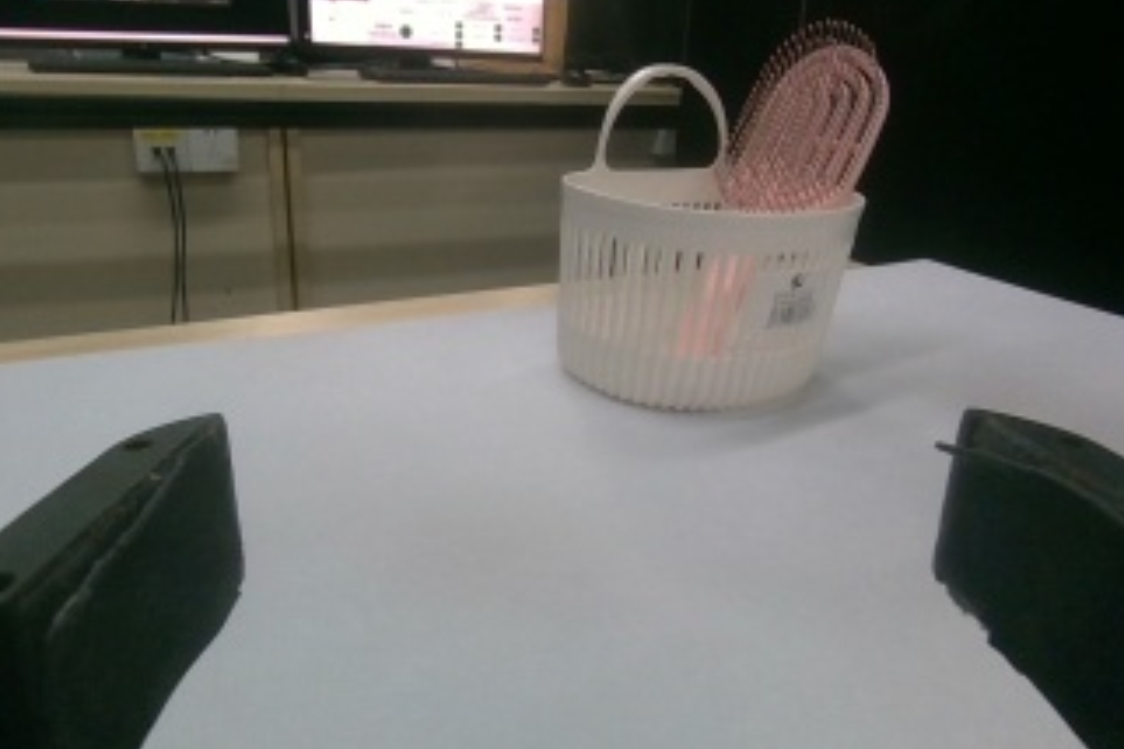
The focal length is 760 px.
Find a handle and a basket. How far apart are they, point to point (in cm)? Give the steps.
Handle: pixel (663, 71), depth ~ 39.1 cm
Basket: pixel (698, 285), depth ~ 34.3 cm
Difference across the image ~ 11.7 cm
Depth difference = 39.1 - 34.3 = 4.8 cm
Total distance = sqrt(difference across the image**2 + depth difference**2) = sqrt(11.7**2 + 4.8**2) = 12.6 cm
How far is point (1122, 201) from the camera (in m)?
0.88
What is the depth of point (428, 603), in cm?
24.2
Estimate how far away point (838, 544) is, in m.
0.28
